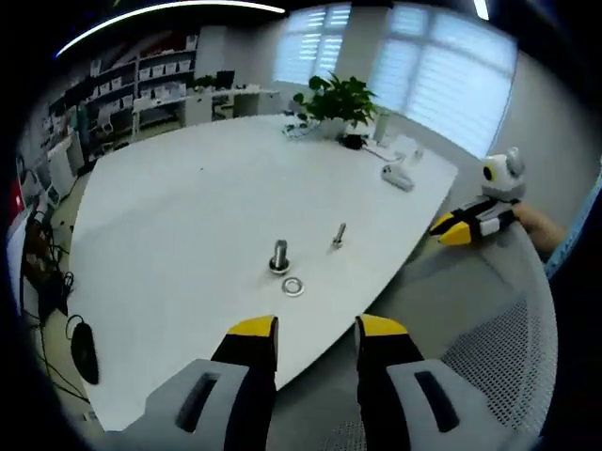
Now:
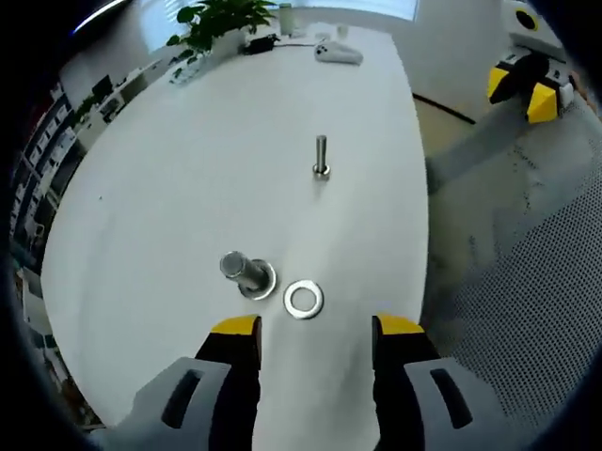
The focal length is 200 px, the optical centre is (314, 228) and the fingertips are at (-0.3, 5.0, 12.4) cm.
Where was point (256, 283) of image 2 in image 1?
[279, 264]
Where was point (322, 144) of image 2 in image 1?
[342, 228]
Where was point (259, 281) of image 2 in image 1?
[282, 262]
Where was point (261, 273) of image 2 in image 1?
[285, 261]
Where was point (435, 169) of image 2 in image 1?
[404, 275]
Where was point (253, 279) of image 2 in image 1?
[280, 261]
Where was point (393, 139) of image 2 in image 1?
[388, 247]
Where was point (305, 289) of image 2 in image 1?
[297, 283]
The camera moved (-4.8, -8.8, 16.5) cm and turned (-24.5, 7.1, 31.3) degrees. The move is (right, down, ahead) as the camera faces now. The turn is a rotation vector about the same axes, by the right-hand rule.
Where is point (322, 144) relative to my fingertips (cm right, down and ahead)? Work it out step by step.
In image 1: (342, 228)
Lens distortion: small
With the camera's turn undone = (342, 228) rotated by (24.5, -7.1, -31.3) degrees = (290, 132)
Shift in x = 290 − 322 = -32 px
Pixels from centre = 290 − 314 = -24 px
Depth = (focal length × move right − pixels from centre × move ahead) / shift = (200 × (-4.8) − (-24) × 16.5) / (-32) = (-960 − (-396)) / (-32) = -564 / (-32) = 17.6 cm
Right of the camera ≈ 0.7 cm
Down from the camera ≈ -8.0 cm
From the fingertips = (right, down, depth) − fingertips = (0.7, -8.0, 17.6) − (-0.3, 5.0, 12.4) = (1.0, -13.0, 5.2) cm
Between the fingers? no
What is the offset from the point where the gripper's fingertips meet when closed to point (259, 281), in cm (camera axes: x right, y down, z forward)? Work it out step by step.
In image 1: (282, 262)
Lens distortion: small
With the camera's turn undone = (282, 262) rotated by (24.5, -7.1, -31.3) degrees = (257, 198)
Shift in y = 198 − 281 = -83 px
Pixels from centre = 198 − 228 = -30 px
Depth = (focal length × move down − pixels from centre × move ahead) / shift = (200 × (-8.8) − (-30) × 16.5) / (-83) = (-1760 − (-495)) / (-83) = -1265 / (-83) = 15.2 cm
Right of the camera ≈ -4.4 cm
Down from the camera ≈ 4.2 cm
From the fingertips = (right, down, depth) − fingertips = (-4.4, 4.2, 15.2) − (-0.3, 5.0, 12.4) = (-4.1, -0.8, 2.8) cm
Between the fingers? no
